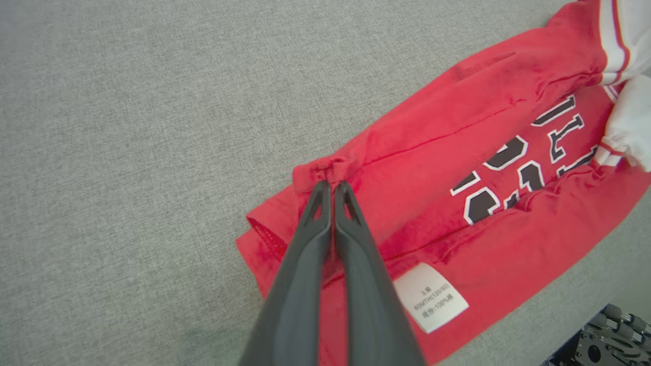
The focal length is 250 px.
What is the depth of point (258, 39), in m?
0.198
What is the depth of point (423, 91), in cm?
19.0
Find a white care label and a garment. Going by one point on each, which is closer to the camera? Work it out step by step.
White care label: at (435, 303), depth: about 11.7 cm
Garment: at (480, 113), depth: about 17.2 cm
Comparison: 11.7 < 17.2
Closer: white care label
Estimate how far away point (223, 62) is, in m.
0.187
